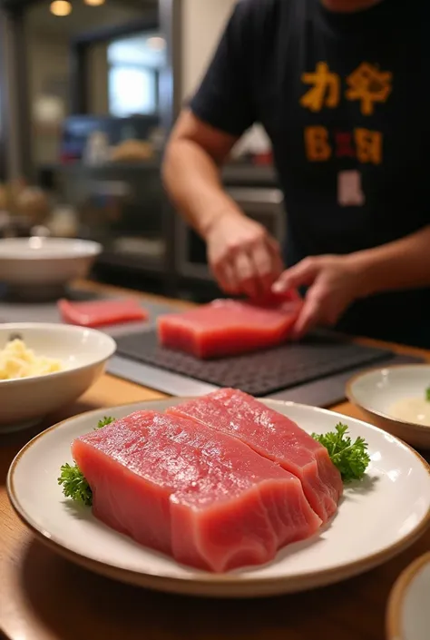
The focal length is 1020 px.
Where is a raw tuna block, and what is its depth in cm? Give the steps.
Position in the image: (192, 491)
Edge pixels: (73, 448), (310, 535)
Size in the image = √((310 - 73)² + (535 - 448)²) = 252 px
Physical size ≈ 15.2 cm
Distance from the camera = focal length × physical size / size in the image = 1020 × 15.2 / 252 = 61.5 cm
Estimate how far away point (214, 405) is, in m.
0.697
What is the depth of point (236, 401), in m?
0.700
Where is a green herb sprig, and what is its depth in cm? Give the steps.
Position in the image: (78, 478)
Edge pixels: (71, 498), (103, 418)
Size in the image = √((103 - 71)² + (498 - 418)²) = 86 px
Physical size ≈ 5.4 cm
Distance from the camera = focal length × physical size / size in the image = 1020 × 5.4 / 86 = 64.0 cm
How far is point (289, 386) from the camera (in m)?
0.859
